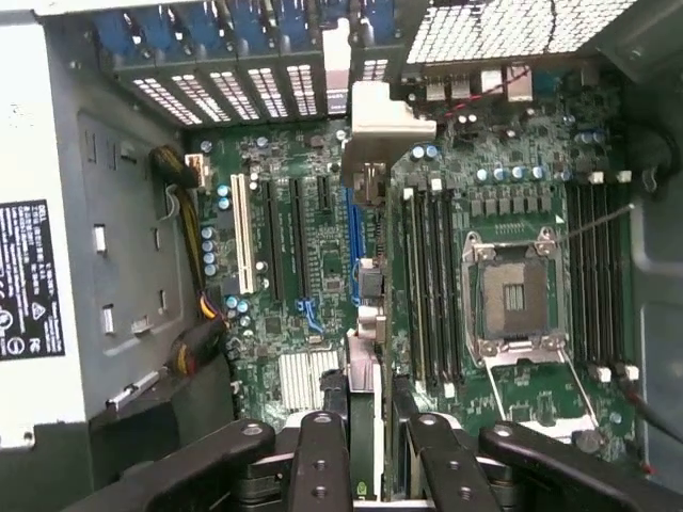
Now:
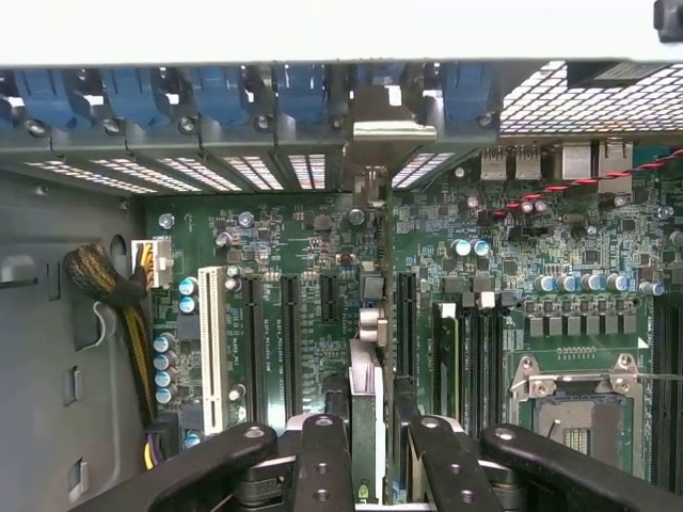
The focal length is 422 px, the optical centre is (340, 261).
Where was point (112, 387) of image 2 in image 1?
[176, 255]
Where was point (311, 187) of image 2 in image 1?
[306, 112]
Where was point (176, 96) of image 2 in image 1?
[222, 31]
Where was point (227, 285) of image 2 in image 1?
[251, 186]
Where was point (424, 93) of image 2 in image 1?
[361, 21]
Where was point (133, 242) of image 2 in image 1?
[186, 156]
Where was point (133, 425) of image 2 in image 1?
[190, 287]
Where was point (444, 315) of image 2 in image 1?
[405, 197]
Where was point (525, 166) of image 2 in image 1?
[458, 89]
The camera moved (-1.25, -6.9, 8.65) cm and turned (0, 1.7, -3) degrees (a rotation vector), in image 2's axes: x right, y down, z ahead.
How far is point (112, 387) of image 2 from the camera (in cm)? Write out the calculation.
Same point in image 1: (176, 255)
Lens distortion: small
Corrected for the turn = (176, 255) rotated by (0, -1.7, 3) degrees = (162, 246)
Parallax in y = 246 - 387 = -141 px
Pixels from centre = 246 - 261 = -15 px
Depth = (focal length × move down - pixels from centre × move ahead) / parallax = (422 × (-6.9) - (-15) × 8.65) / (-141) = (-2911.8 - (-129.75)) / (-141) = -2782.05 / (-141) = 19.7 cm
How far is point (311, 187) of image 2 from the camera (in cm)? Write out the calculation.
Same point in image 1: (306, 112)
Lens distortion: small
Corrected for the turn = (306, 112) rotated by (0, -1.7, 3) degrees = (301, 110)
Parallax in y = 110 - 187 = -77 px
Pixels from centre = 110 - 261 = -151 px
Depth = (focal length × move down - pixels from centre × move ahead) / parallax = (422 × (-6.9) - (-151) × 8.65) / (-77) = (-2911.8 - (-1306.15)) / (-77) = -1605.65 / (-77) = 20.9 cm
